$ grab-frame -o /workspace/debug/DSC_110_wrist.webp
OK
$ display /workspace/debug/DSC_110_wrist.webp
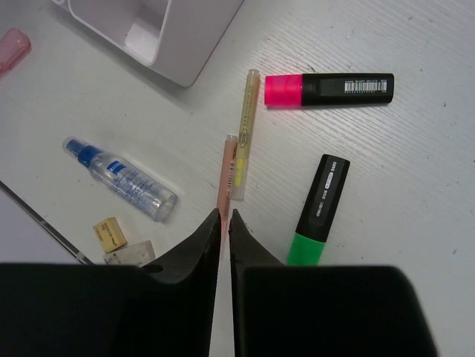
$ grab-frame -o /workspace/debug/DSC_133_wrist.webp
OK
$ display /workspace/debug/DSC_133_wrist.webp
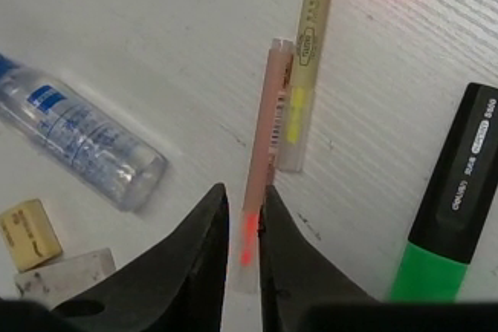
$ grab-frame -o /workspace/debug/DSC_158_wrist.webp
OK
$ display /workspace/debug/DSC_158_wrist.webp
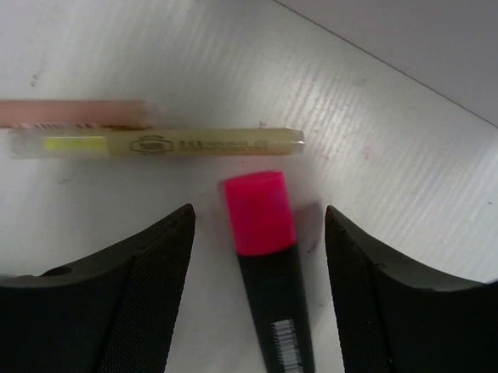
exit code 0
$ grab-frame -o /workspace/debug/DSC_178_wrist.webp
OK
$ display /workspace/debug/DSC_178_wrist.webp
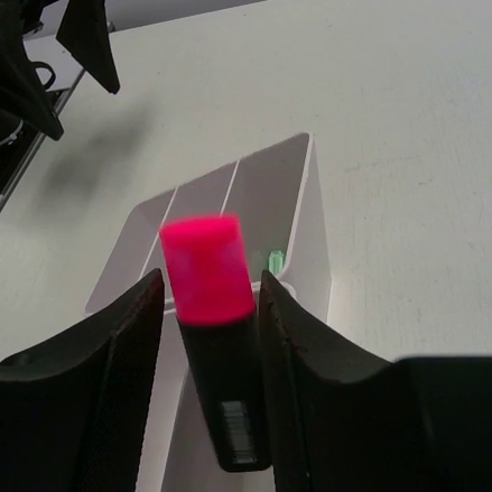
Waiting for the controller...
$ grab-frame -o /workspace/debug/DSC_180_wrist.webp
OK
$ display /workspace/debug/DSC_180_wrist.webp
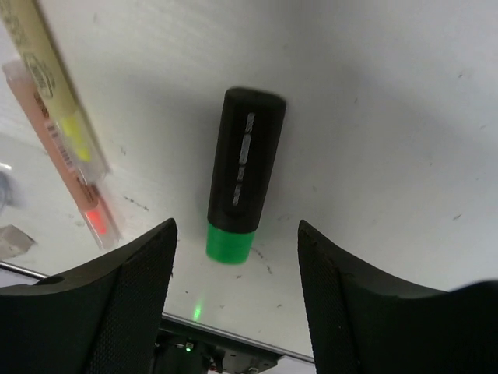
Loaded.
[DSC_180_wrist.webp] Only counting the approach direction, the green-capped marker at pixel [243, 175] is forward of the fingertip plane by 9 mm.
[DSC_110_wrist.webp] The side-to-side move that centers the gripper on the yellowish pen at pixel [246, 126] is 14 mm to the right.
